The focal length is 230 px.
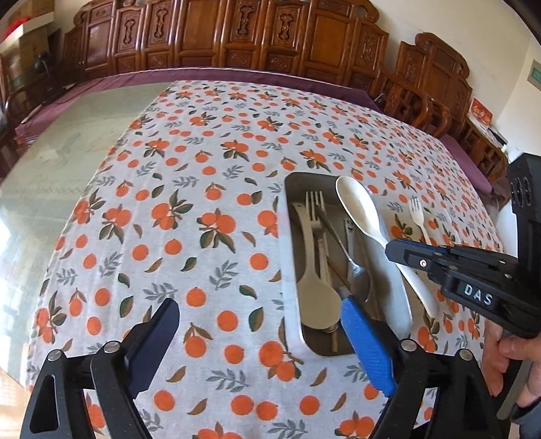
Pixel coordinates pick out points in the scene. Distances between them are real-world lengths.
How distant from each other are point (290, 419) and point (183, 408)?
0.101 m

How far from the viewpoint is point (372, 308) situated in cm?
23.6

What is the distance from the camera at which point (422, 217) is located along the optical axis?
338mm

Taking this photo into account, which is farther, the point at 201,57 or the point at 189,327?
the point at 201,57

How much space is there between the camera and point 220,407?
0.490 feet

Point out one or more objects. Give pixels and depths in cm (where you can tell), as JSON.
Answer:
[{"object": "white spoon", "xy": [317, 290], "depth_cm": 22.0}, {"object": "metal tray", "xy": [290, 194]}, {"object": "metal fork", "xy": [315, 209], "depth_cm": 29.4}, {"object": "tablecloth", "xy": [195, 224], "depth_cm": 26.6}]

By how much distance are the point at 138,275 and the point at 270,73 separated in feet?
3.793

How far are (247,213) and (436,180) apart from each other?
49.6 centimetres

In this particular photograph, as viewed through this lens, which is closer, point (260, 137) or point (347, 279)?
point (347, 279)

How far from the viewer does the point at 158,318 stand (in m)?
0.087

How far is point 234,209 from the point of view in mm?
289

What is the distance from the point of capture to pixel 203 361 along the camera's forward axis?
0.174 meters

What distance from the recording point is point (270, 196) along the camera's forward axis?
1.026 ft

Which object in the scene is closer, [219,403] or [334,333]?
[219,403]

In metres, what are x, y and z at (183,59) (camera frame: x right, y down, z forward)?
(-0.471, -0.918, 0.983)

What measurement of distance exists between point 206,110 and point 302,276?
403 mm

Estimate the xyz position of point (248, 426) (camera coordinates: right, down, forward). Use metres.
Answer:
(-0.018, 0.186, 0.141)

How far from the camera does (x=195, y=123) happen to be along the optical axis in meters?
0.406
